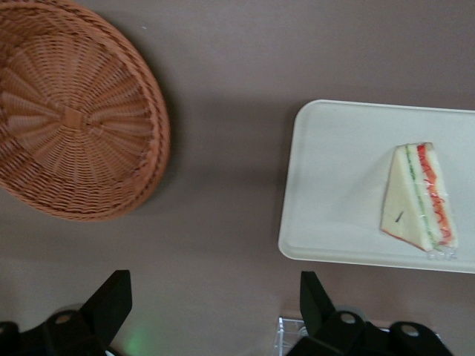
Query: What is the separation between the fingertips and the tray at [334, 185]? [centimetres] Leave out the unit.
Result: 32.2
